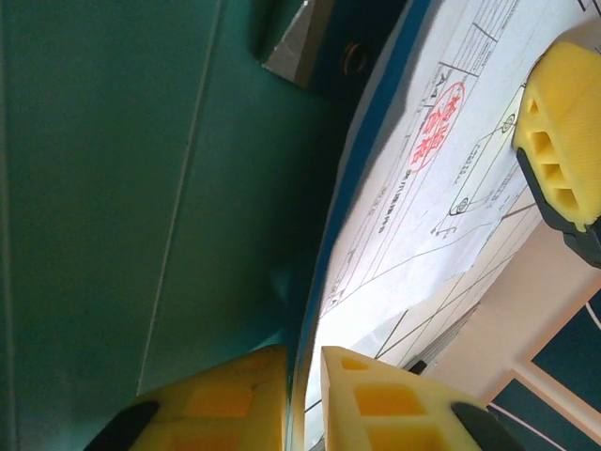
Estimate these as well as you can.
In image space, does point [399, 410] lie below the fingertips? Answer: yes
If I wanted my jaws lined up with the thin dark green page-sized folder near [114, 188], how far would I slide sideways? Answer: 0.024 metres to the left
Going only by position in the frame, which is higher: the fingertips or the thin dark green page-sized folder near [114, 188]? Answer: the thin dark green page-sized folder near [114, 188]
